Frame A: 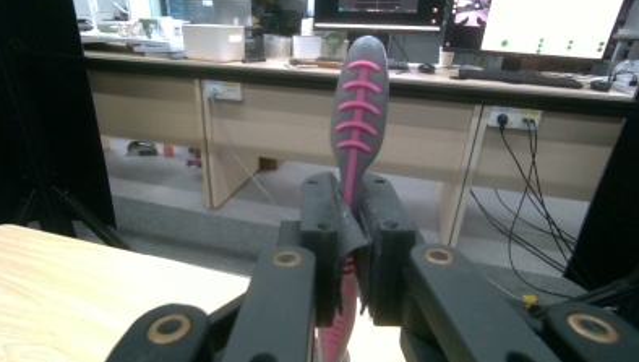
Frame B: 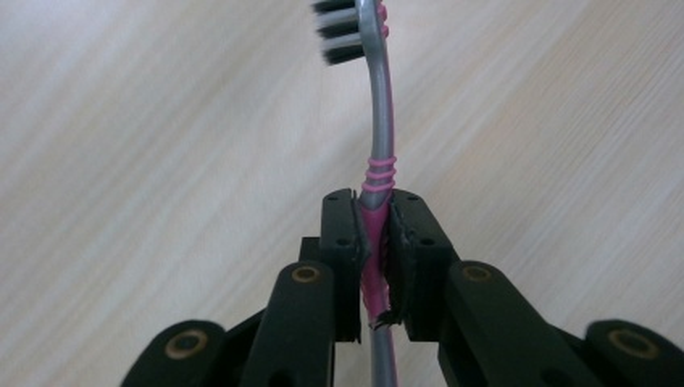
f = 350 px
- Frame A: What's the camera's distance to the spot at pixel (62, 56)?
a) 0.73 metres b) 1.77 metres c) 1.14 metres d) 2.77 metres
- c
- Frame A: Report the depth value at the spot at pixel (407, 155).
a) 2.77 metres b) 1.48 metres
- b
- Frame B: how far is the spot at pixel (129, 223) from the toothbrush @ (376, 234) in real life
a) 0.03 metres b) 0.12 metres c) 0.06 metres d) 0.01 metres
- b
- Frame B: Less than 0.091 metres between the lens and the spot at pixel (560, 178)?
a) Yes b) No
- b
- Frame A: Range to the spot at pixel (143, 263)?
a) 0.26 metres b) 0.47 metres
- b
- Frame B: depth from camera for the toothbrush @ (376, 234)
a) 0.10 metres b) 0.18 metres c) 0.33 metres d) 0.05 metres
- a
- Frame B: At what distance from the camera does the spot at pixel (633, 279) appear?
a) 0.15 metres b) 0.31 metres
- a
